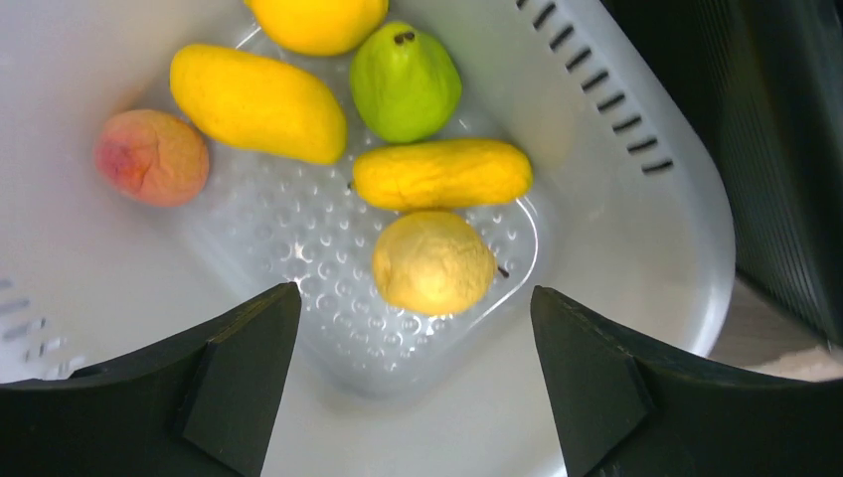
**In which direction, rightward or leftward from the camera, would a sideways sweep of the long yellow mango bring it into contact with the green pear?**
rightward

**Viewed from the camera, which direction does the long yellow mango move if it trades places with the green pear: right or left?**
right

